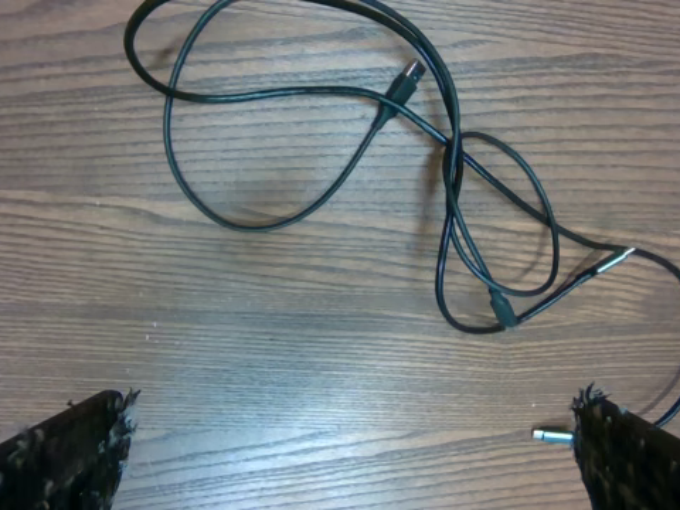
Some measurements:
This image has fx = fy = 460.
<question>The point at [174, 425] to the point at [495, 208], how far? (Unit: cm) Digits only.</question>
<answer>27.6</answer>
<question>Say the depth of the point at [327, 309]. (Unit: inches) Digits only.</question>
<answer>12.8</answer>
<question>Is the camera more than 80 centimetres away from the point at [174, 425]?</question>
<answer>No.</answer>
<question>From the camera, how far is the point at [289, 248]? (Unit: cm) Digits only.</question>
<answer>31.7</answer>
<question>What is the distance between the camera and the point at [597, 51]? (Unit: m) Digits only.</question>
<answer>0.307</answer>
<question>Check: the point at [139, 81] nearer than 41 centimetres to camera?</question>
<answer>Yes.</answer>
